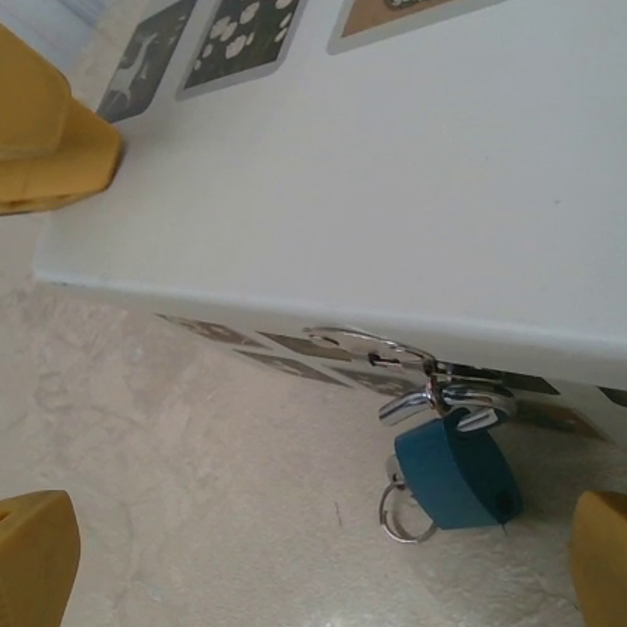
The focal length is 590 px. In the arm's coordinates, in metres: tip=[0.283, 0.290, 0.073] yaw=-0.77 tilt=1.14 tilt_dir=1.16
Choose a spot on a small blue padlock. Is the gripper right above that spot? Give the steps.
Small blue padlock: pixel (456, 471)
Where the gripper would land: (485, 565)
Error right in the image ≈ 0.010 m (measured in the arm's xy plane; from this camera angle, the point appears left of the landing spot)
Error up in the image ≈ 0.013 m
Image right, in the arm's axes = (cos(yaw), sin(yaw)) = (cos(-0.77), sin(-0.77)) = (0.718, -0.696)
Image up, in the arm's axes = (-sin(yaw), cos(yaw)) = (0.696, 0.718)
Move = error right × image right + error up × image up = 0.010 × (0.718, -0.696) + 0.013 × (0.696, 0.718) = (0.016, 0.002) m
Target = tip + move = (0.283, 0.290) + (0.016, 0.002) = (0.299, 0.292) m
Distance to move = √(0.016² + 0.002²) = 0.016 m
Lined up (within 0.02 m)? 0.016 < 0.02, so yes
